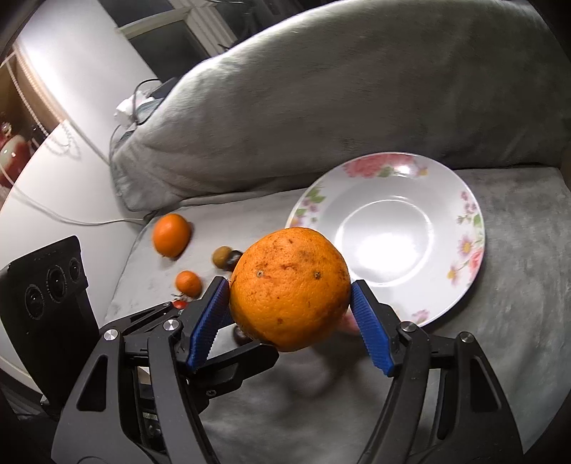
So how far away from us is the surface at (306, 320) in this picture? 96 millimetres
The surface at (333, 411) is how far from the camera? 119 millimetres
Which is closer to the camera if you compare the surface at (184, 116) and the surface at (422, 261)? the surface at (422, 261)
What's the distance from my viewpoint to the surface at (291, 150)? 235 millimetres
Camera-to-surface at (322, 144) range? 221 millimetres
